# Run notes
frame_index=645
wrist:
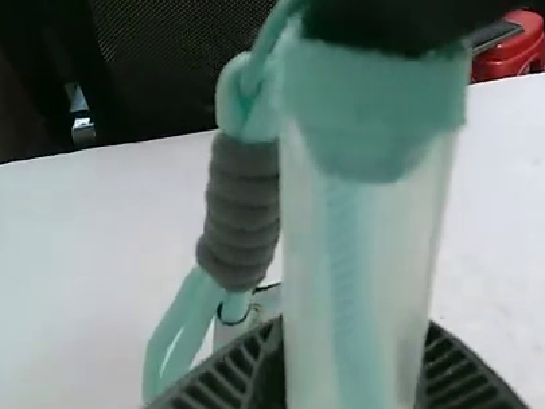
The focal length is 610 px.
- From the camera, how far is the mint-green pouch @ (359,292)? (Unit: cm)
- Judging by eye, the mint-green pouch @ (359,292) is 9.3 cm from the camera.
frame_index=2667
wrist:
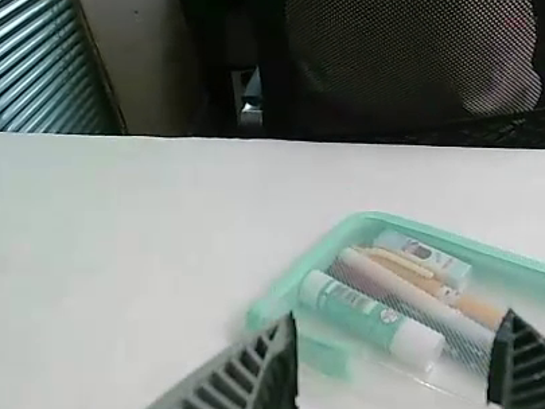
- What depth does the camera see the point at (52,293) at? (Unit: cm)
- Seen from the camera, the point at (52,293) lies at a depth of 37.5 cm.
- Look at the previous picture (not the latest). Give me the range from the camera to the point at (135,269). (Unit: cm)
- The depth of the point at (135,269) is 39.8 cm.
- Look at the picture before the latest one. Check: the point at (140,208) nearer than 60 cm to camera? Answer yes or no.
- yes
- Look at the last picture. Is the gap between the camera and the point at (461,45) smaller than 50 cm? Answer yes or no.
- no
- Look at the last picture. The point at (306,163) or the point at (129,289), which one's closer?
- Of the point at (129,289) and the point at (306,163), the one in front from the camera's view is the point at (129,289).
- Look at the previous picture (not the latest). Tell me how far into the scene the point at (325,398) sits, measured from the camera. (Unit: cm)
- The depth of the point at (325,398) is 10.6 cm.
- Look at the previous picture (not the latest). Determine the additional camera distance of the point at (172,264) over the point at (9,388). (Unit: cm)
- Along the optical axis, the point at (172,264) is offset behind the point at (9,388) by 5.3 cm.
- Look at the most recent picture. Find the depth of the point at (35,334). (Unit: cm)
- The camera sees the point at (35,334) at a depth of 34.9 cm.
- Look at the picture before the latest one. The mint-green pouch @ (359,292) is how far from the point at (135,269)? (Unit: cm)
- The actual distance between the point at (135,269) and the mint-green pouch @ (359,292) is close to 32.2 cm.
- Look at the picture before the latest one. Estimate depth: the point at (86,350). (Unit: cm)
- The distance from the camera to the point at (86,350) is 35.1 cm.
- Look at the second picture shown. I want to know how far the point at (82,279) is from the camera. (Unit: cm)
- Judging by eye, the point at (82,279) is 38.2 cm from the camera.
